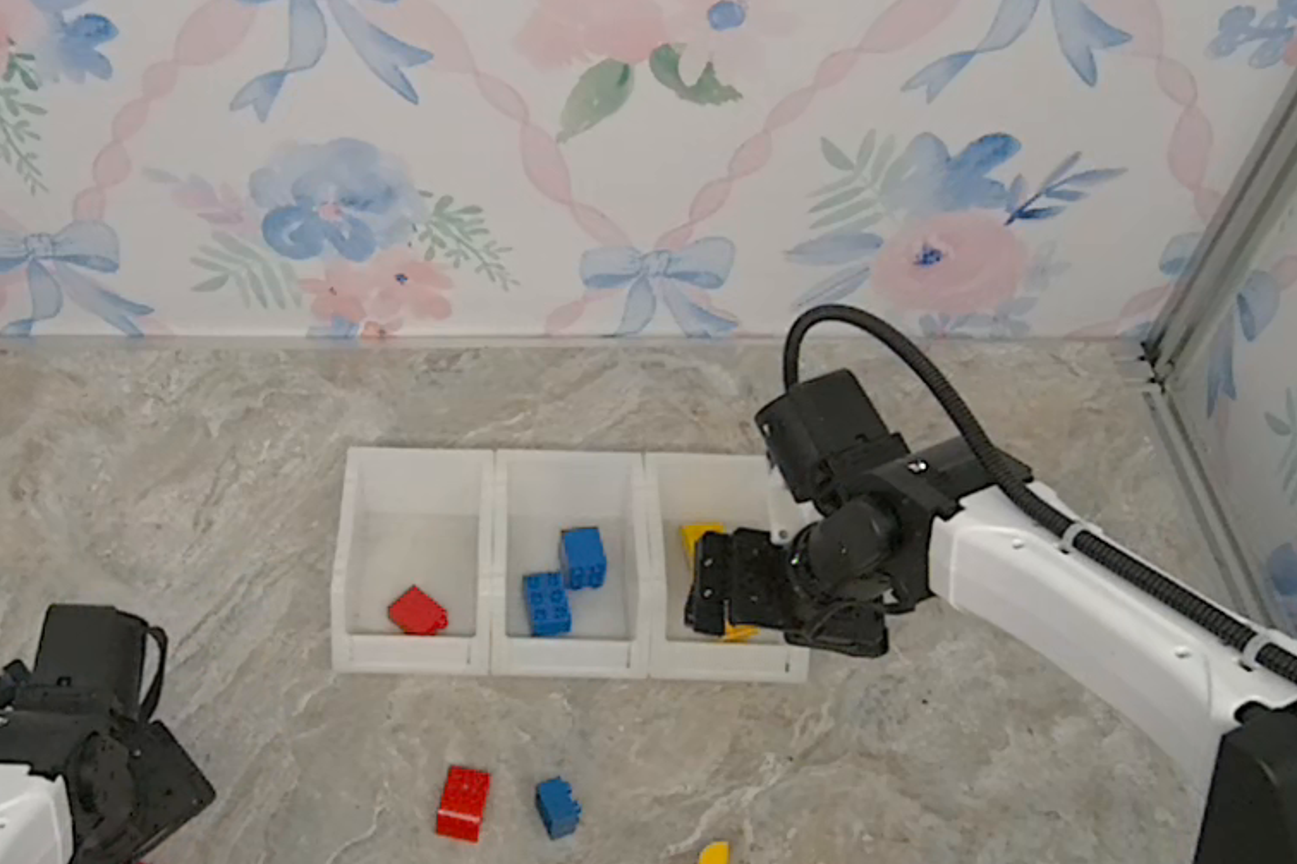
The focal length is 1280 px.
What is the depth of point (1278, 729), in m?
0.487
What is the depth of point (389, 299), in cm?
122.9
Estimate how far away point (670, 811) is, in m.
0.940
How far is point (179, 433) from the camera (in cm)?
116.5
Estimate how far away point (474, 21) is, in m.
1.017
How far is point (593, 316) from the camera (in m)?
1.245
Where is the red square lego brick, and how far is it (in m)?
(464, 789), 0.931 m
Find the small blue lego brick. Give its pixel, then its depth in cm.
(557, 804), 92.8 cm
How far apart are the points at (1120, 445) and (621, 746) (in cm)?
56.2
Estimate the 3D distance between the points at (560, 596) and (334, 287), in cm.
38.9
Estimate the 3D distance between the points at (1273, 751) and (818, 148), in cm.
73.7
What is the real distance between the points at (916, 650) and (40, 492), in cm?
74.9
